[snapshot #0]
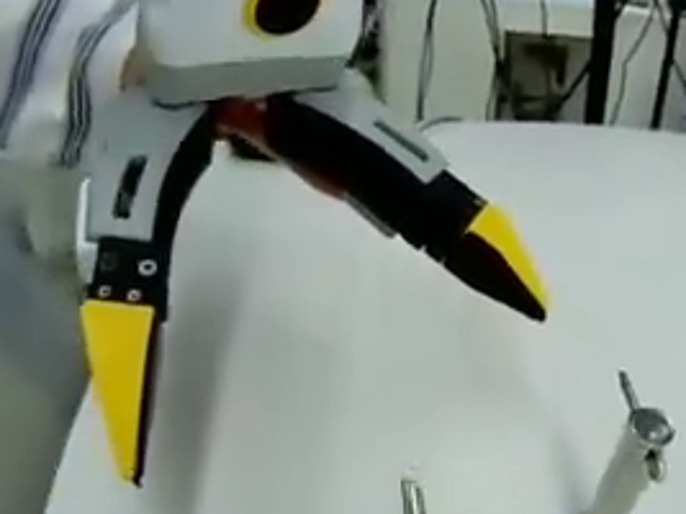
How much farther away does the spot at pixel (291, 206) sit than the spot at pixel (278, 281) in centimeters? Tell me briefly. I'd say 7.3 centimetres.
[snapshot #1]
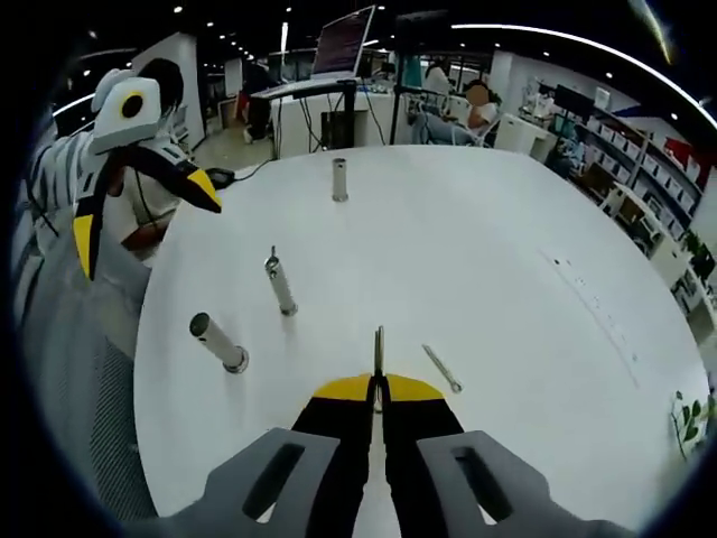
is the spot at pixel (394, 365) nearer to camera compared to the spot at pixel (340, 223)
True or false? true
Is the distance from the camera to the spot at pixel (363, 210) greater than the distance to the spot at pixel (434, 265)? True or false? true
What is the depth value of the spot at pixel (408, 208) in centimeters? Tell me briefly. Approximately 34.9 centimetres.
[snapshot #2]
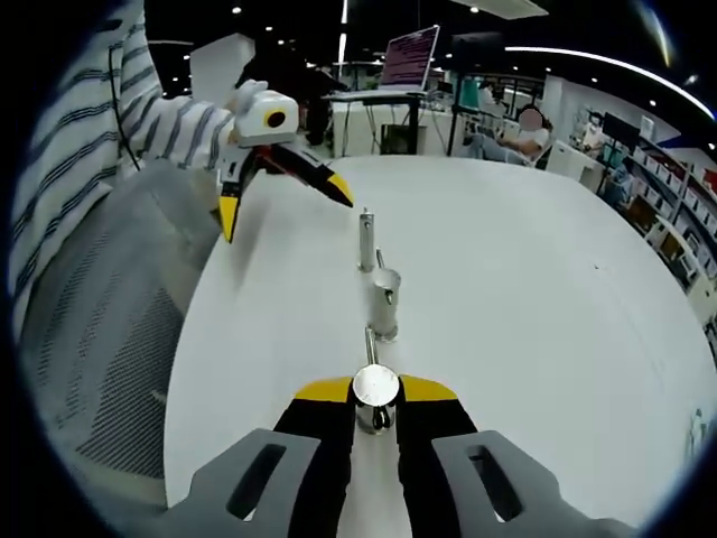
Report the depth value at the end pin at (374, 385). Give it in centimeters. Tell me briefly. I'd estimate 9.8 centimetres.
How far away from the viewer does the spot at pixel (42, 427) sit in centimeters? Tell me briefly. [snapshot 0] Estimated at 21.9 centimetres.
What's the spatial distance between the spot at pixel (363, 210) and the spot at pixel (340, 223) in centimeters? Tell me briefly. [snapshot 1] I get 4.6 centimetres.
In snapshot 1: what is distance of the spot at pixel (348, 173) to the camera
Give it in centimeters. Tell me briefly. Depth: 41.9 centimetres.
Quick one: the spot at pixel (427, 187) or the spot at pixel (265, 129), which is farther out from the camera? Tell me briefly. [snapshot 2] Probably the spot at pixel (427, 187).
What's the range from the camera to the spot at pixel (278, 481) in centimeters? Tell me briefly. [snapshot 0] 18.4 centimetres, roughly.
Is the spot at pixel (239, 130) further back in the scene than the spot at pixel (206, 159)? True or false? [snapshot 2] false
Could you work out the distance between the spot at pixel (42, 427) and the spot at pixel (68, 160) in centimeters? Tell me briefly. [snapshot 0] Best guess: 12.3 centimetres.
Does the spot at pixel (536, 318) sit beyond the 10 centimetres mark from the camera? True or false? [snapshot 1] true
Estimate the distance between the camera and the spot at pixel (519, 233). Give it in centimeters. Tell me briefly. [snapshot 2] Somewhere near 31.5 centimetres.
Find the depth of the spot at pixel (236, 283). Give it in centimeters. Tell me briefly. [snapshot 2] It's 23.2 centimetres away.
